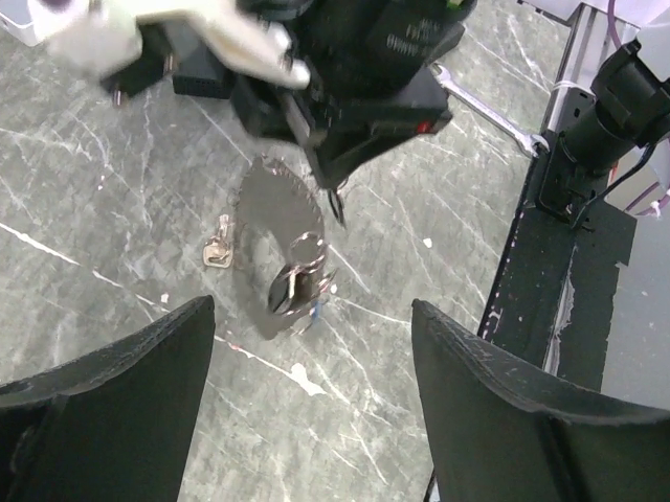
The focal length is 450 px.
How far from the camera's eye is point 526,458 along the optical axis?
0.205 feet

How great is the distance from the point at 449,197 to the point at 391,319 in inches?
5.94

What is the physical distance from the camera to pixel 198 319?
12.8cm

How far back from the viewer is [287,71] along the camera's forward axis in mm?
150

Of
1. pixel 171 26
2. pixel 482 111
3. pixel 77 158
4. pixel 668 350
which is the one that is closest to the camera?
pixel 171 26

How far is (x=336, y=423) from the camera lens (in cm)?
35.4

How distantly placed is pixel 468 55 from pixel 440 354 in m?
0.550

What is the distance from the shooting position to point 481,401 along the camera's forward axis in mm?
81

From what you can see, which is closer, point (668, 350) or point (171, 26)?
point (171, 26)

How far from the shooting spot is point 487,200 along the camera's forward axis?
47.4cm

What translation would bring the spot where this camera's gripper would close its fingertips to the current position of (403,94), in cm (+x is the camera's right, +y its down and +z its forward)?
(3.5, -8.0, 3.0)

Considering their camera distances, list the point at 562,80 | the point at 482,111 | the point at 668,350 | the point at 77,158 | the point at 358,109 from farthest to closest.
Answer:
the point at 562,80 → the point at 482,111 → the point at 668,350 → the point at 77,158 → the point at 358,109

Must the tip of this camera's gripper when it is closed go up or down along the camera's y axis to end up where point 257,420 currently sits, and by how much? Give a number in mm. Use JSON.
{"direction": "down", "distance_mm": 112}

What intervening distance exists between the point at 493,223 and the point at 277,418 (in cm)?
28.4

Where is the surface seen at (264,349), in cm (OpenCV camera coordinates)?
(-5.8, 8.1, 36.7)

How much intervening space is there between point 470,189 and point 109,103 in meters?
0.374

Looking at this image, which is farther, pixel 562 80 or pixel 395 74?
pixel 562 80

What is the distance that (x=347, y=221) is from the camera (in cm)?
43.3

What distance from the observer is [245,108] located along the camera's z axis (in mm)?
168

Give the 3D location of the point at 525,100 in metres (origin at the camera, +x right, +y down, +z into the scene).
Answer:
(0.231, -0.183, 0.550)

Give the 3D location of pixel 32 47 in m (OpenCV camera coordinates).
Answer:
(-0.305, -0.206, 0.450)

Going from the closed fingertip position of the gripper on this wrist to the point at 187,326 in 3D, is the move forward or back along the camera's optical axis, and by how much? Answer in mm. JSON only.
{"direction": "back", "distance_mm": 31}

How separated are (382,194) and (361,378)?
0.599 feet

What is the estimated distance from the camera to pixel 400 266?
1.386 feet

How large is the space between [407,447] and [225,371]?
156 mm

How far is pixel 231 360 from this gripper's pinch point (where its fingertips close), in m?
0.233

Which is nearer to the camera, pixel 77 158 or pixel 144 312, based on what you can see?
pixel 144 312
